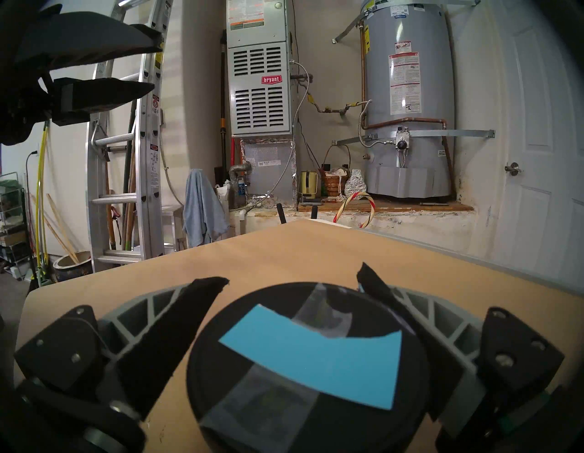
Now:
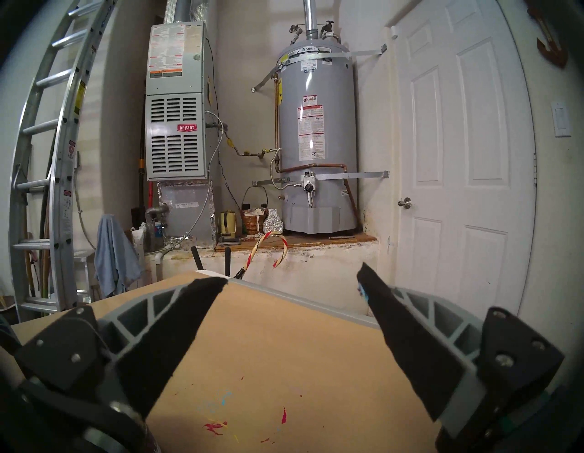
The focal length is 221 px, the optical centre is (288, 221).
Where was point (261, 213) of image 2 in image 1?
[343, 174]
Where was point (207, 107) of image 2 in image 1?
[291, 57]
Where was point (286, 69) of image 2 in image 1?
[373, 15]
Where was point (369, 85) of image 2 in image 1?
[466, 36]
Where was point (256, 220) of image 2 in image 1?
[338, 181]
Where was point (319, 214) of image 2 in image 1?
[412, 176]
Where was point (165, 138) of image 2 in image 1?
[249, 92]
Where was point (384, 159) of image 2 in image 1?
[486, 118]
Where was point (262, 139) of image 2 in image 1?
[345, 94]
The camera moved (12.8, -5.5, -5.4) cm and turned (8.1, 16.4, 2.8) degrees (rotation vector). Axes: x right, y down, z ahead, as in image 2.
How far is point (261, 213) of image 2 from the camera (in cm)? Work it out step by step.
In image 1: (343, 174)
Lens distortion: small
Corrected for the turn = (343, 174) rotated by (-8.1, -16.4, -2.8) degrees = (277, 206)
Shift in x = 277 − 261 = 16 px
Pixels from centre = 277 − 288 = -11 px
Depth = (focal length × move right − pixels from centre × move ahead) / shift = (221 × 12.8 − (-11) × (-5.4)) / 16 = (2828.8 − 59.4) / 16 = 2769.4 / 16 = 173.1 cm
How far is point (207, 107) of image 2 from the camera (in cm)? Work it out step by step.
In image 1: (291, 57)
Lens distortion: too large to triangulate
Depth ≈ 136.5 cm
